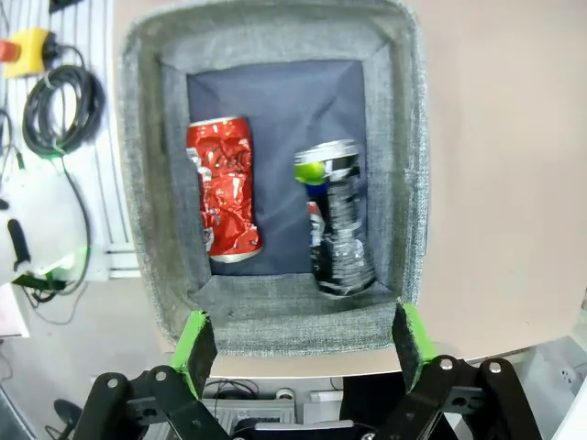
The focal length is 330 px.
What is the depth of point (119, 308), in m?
1.32
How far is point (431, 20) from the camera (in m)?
0.26
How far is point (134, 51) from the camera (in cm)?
20.8
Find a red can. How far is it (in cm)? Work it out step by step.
Position in the image: (218, 142)
Opposite edges: (216, 119), (231, 262)
Size in pixels = √((231 − 216)² + (262 − 119)²) = 144 px
True size ≈ 12.4 cm
Distance = focal length × true size ÷ size in pixels = 330 × 12.4 ÷ 144 = 28.4 cm
